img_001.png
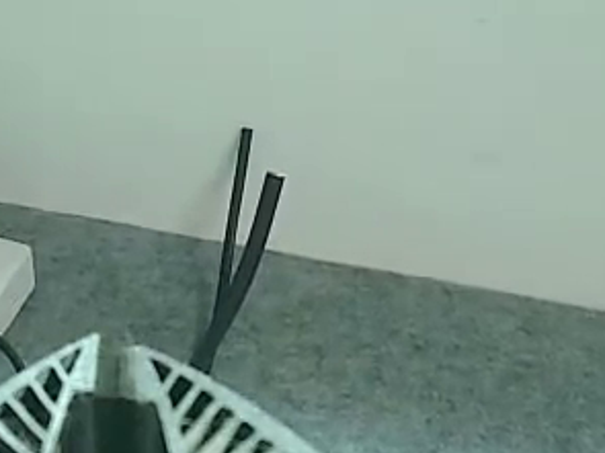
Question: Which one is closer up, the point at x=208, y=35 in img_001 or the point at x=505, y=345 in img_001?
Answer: point at x=208, y=35 in img_001

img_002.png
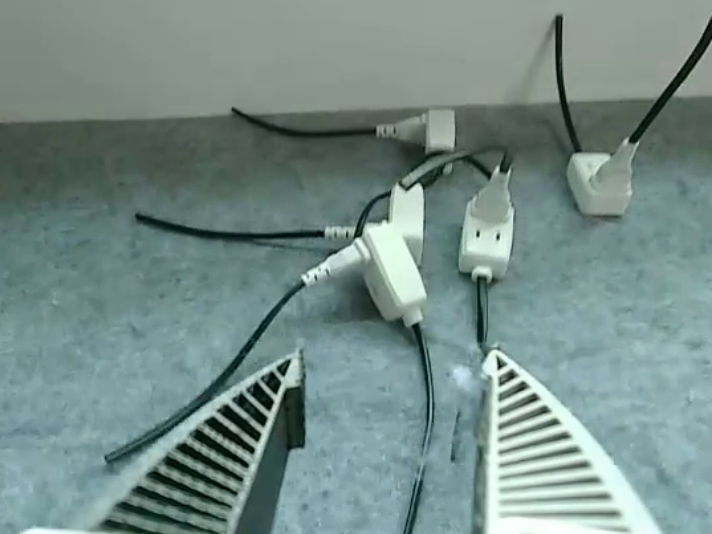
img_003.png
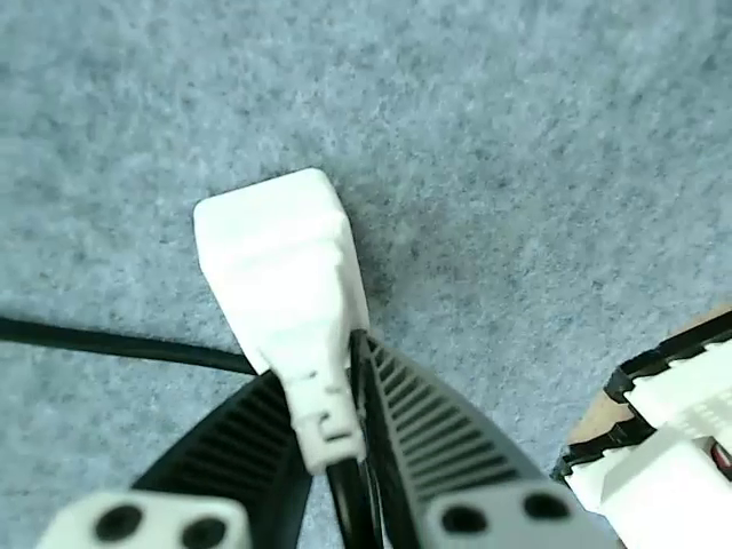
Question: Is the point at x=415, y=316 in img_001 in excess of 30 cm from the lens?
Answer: Yes

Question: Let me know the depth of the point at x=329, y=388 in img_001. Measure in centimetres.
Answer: 44.1

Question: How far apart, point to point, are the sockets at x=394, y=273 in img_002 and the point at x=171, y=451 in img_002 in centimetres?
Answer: 26.6

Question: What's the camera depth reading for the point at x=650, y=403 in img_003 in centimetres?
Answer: 18.8

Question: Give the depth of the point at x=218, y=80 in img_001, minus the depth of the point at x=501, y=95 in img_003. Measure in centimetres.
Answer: 31.0

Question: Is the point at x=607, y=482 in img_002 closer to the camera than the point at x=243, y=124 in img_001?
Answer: Yes

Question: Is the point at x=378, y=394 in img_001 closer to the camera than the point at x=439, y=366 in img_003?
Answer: No

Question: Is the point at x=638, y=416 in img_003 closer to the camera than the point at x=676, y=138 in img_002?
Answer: Yes

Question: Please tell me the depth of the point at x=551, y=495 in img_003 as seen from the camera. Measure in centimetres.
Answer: 7.7

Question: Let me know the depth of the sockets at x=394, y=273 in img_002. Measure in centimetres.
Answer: 35.5

